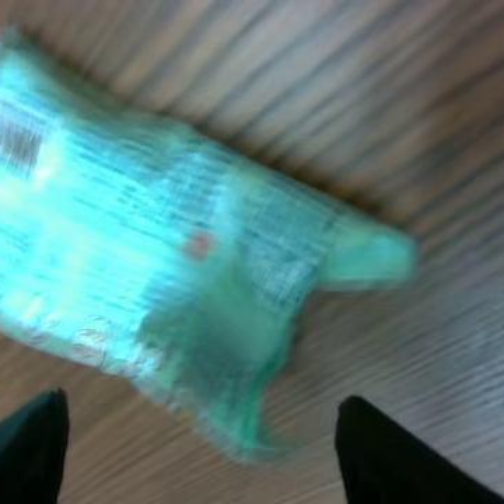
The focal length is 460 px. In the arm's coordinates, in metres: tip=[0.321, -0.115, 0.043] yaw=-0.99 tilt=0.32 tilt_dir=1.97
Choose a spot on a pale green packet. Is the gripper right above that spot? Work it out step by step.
Pale green packet: at (146, 251)
Where the gripper would land: (241, 336)
Gap right in the image ≈ -0.026 m
Gap up in the image ≈ 0.022 m
Image right, in the arm's axes = (cos(yaw), sin(yaw)) = (cos(-0.99), sin(-0.99)) = (0.549, -0.836)
Image up, in the arm's axes = (-sin(yaw), cos(yaw)) = (0.836, 0.549)
Move = gap right * image right + gap up * image up = -0.026 * (0.549, -0.836) + 0.022 * (0.836, 0.549) = (0.004, 0.034) m
Goal = tip + move = (0.321, -0.115) + (0.004, 0.034) = (0.325, -0.081) m
Distance to move = sqrt(0.004^2 + 0.034^2) = 0.034 m
Lined up (within 0.02 m)? 0.034 >= 0.02, so no
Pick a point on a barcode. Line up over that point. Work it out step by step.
Barcode: at (9, 126)
Where the gripper would land: (241, 336)
Gap right in the image ≈ -0.066 m
Gap up in the image ≈ 0.053 m
Image right, in the arm's axes = (cos(yaw), sin(yaw)) = (cos(-0.99), sin(-0.99)) = (0.549, -0.836)
Image up, in the arm's axes = (-sin(yaw), cos(yaw)) = (0.836, 0.549)
Move = gap right * image right + gap up * image up = -0.066 * (0.549, -0.836) + 0.053 * (0.836, 0.549) = (0.008, 0.084) m
Goal = tip + move = (0.321, -0.115) + (0.008, 0.084) = (0.329, -0.031) m
Distance to move = sqrt(0.008^2 + 0.084^2) = 0.084 m
Lined up already (within 0.02 m)? 0.084 >= 0.02, so no
